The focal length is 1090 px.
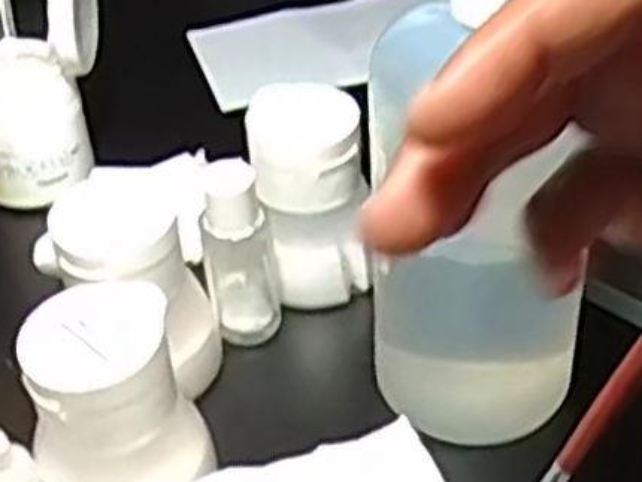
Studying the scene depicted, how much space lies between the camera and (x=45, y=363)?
0.880 feet

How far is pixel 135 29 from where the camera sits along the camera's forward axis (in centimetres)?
74.9

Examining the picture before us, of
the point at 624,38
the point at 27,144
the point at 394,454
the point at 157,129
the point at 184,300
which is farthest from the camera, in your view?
the point at 157,129

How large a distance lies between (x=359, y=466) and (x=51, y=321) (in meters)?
0.09

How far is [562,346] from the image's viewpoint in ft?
1.03

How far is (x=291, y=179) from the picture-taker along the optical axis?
34.6cm

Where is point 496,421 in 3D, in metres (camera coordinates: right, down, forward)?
(0.052, 0.053, 0.318)

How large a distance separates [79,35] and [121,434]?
16.9 cm

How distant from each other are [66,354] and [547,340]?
0.446 ft

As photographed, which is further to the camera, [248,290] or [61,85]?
[61,85]

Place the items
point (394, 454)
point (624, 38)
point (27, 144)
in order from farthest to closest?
point (27, 144)
point (394, 454)
point (624, 38)

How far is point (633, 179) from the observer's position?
0.736 ft

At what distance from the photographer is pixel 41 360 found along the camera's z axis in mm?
269

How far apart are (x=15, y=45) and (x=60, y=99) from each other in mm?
28

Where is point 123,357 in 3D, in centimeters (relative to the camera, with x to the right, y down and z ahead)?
(-4.9, 2.9, 26.9)

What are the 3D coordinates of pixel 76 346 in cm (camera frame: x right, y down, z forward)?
(-6.1, 2.6, 27.2)

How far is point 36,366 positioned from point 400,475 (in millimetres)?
99

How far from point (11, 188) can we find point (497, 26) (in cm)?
27.9

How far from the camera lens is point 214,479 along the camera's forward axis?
287mm

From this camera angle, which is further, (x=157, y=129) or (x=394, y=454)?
(x=157, y=129)

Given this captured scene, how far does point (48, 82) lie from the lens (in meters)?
0.40

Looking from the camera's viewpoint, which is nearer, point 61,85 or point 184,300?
point 184,300

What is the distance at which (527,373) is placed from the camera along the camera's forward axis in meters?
0.32
